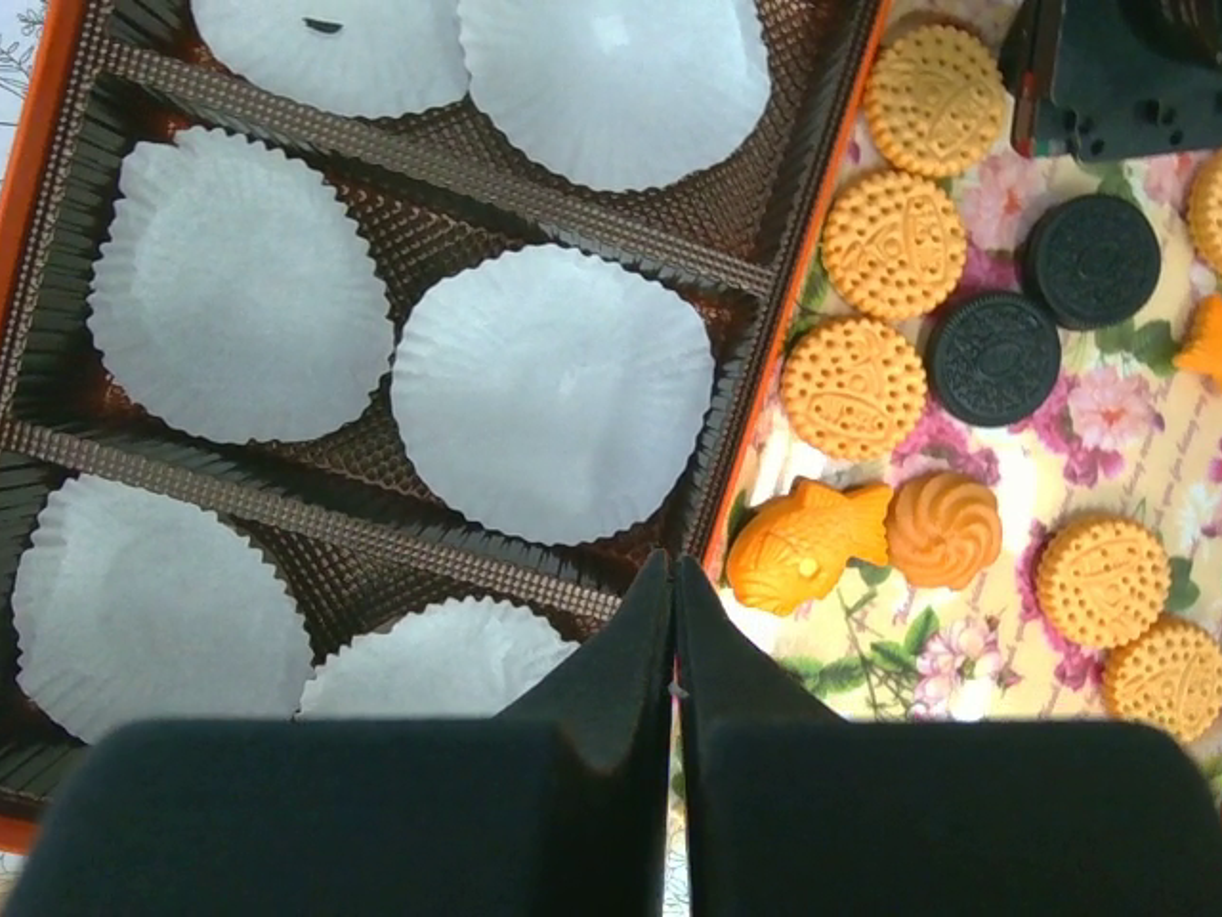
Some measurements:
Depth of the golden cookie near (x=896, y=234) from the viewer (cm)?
26.9 centimeters

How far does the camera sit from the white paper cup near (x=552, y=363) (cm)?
27.0 centimeters

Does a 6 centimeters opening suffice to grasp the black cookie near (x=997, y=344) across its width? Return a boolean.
True

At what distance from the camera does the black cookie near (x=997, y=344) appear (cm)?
27.5 centimeters

